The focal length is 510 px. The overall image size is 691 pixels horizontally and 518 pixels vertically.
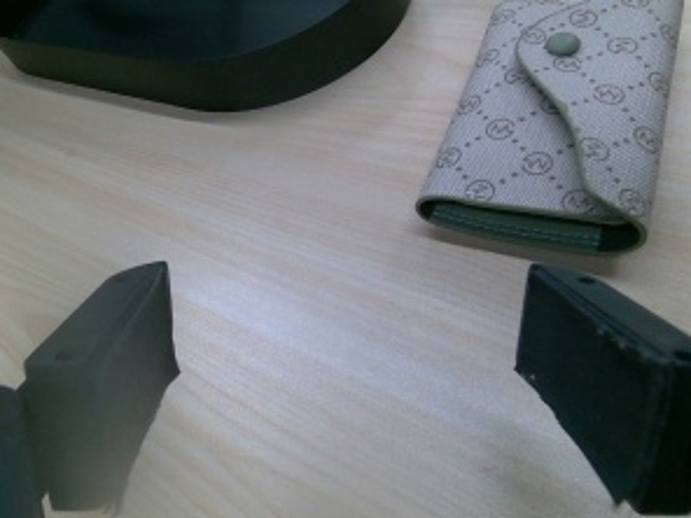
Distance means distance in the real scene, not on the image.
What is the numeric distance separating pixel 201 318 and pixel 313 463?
6.5 cm

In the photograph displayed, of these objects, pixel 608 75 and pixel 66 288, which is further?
pixel 66 288

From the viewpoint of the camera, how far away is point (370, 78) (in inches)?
8.98

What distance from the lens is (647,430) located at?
0.071 metres

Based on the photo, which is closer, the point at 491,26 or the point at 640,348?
the point at 640,348

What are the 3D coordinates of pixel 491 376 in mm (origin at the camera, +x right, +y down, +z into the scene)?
(41, 33, 147)

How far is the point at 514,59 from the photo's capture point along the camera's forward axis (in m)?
0.182

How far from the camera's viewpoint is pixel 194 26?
28.5 centimetres

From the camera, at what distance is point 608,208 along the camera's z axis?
0.461 ft

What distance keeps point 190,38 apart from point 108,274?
0.508ft

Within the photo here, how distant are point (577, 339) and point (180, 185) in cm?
17.7

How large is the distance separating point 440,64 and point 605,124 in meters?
0.091

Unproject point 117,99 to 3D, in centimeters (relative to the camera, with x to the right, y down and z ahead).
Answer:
(-12.4, -8.7, 26.5)

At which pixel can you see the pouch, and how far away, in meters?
(559, 110), 0.165 meters

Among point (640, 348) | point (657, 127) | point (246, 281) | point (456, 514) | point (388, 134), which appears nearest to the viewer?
point (640, 348)

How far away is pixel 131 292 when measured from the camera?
3.19 inches

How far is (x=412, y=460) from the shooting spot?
0.138 m

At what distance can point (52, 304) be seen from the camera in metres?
0.195
